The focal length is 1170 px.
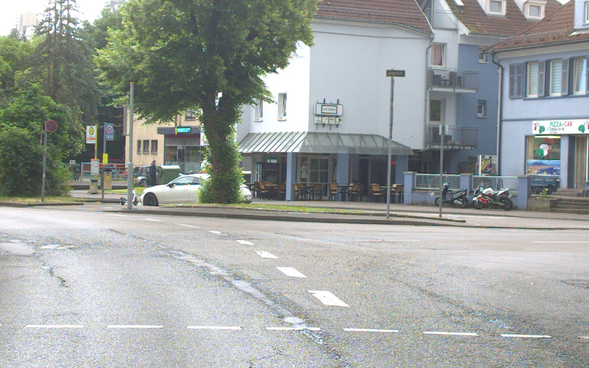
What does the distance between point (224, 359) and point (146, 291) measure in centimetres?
461

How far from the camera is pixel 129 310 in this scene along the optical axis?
1161 cm

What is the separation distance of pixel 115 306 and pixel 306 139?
45.5 m

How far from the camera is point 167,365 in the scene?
8623 millimetres

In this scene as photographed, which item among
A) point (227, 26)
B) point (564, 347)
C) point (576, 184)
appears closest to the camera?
point (564, 347)

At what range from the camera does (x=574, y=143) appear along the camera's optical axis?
50.7m

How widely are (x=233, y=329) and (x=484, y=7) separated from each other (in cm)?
5378

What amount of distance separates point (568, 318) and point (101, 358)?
18.1ft

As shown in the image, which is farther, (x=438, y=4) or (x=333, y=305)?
(x=438, y=4)

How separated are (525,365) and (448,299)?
458 cm

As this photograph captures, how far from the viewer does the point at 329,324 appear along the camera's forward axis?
11.0 meters

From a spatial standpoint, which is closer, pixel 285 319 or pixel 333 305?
pixel 285 319

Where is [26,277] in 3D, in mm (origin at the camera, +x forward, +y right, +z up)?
(14847, -3413, -1175)

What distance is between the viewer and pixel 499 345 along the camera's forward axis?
9.98m

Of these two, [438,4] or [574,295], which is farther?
[438,4]

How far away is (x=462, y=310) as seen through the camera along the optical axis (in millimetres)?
12451

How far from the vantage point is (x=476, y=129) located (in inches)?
2391

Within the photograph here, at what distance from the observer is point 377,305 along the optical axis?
497 inches

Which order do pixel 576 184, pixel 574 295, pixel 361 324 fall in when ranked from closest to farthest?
1. pixel 361 324
2. pixel 574 295
3. pixel 576 184

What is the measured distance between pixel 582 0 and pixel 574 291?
41.2 meters

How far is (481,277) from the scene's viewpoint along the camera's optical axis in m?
16.6

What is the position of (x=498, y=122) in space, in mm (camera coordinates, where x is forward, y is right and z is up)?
(61411, 10729, 3234)

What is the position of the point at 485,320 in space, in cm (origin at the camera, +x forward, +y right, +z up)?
(1178, 193, -136)
